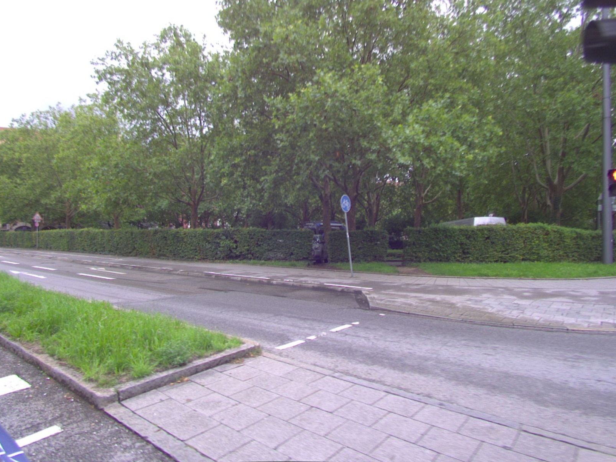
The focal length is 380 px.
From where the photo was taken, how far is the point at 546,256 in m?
18.2

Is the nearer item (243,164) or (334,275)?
(334,275)

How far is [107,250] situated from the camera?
2826 cm

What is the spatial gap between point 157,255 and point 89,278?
8.87 metres

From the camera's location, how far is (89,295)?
33.2ft

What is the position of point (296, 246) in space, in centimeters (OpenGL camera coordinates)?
(-60, -74, -1916)

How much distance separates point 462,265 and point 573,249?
5597 millimetres

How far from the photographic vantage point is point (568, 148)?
20726 mm

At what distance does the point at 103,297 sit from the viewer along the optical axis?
9766mm

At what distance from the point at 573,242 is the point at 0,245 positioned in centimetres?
5702

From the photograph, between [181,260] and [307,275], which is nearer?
[307,275]

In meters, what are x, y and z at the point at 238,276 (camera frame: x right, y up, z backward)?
(-2.77, -1.74, -15.11)

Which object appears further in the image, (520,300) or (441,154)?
(441,154)

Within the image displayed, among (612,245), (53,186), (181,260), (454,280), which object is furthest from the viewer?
(53,186)

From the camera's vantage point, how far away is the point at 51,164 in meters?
39.5

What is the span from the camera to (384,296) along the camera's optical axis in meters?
9.90

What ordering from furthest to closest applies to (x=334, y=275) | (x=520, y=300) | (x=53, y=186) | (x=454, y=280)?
(x=53, y=186), (x=334, y=275), (x=454, y=280), (x=520, y=300)

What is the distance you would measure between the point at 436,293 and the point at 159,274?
1243 cm

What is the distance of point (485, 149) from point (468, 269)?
430cm

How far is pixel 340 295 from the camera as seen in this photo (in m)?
11.0

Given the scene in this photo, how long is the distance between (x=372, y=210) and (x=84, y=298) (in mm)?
27365

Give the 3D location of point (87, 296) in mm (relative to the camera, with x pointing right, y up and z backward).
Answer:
(-5836, -1681, -9906)

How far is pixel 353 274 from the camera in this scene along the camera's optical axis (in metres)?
15.2
